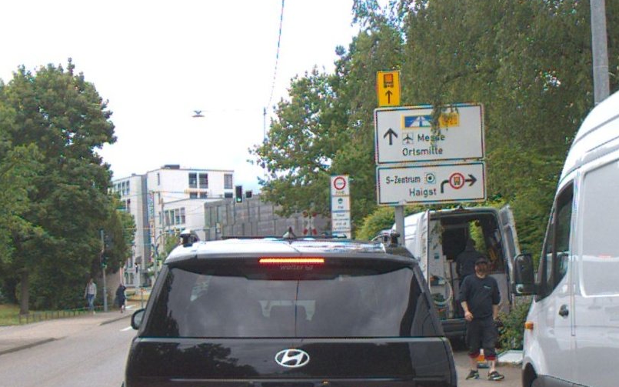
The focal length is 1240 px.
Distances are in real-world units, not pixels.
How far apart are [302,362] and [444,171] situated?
682 inches

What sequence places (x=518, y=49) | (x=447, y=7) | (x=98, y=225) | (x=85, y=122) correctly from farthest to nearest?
1. (x=98, y=225)
2. (x=85, y=122)
3. (x=447, y=7)
4. (x=518, y=49)

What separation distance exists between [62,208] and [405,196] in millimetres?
38028

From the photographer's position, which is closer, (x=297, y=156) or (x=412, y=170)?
(x=412, y=170)

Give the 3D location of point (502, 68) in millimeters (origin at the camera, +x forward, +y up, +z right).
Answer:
(22030, 2073, 3383)

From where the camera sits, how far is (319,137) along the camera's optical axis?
64.2 meters

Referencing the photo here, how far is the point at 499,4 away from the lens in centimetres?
2058

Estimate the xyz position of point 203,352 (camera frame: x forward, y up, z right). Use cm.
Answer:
(601, -74, -52)

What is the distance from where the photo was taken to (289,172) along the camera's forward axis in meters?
63.7

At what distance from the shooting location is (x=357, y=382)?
5.99 m

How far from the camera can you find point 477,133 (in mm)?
22963

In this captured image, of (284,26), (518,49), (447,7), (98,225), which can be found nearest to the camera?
(518,49)

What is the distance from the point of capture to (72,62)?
61.4 m

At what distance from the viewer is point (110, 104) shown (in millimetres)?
60425

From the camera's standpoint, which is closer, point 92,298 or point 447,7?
point 447,7

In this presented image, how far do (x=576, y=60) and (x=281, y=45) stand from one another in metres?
8.36

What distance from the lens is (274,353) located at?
5962mm

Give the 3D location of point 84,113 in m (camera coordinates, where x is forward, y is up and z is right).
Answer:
(59.77, 3.65, -10.78)

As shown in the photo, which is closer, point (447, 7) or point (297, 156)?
point (447, 7)

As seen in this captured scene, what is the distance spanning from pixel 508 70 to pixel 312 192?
4222cm

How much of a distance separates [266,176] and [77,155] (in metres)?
10.6

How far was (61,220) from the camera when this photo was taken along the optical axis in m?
58.6

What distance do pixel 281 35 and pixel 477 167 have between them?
521 centimetres
